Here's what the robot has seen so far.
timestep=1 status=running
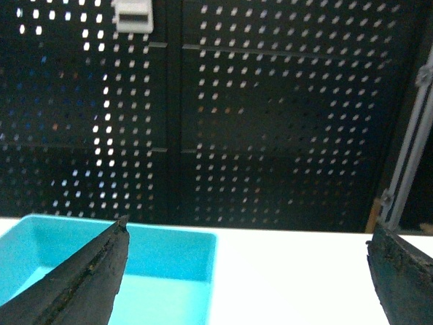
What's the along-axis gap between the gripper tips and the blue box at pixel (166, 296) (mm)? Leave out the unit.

203

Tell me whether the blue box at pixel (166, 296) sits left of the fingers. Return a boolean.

true

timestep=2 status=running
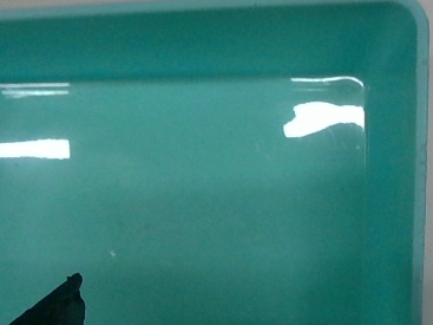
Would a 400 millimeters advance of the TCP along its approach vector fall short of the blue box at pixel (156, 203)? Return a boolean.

false

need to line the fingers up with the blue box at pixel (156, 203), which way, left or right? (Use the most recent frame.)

left

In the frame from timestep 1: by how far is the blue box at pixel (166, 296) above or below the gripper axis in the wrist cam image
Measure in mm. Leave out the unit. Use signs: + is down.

+323

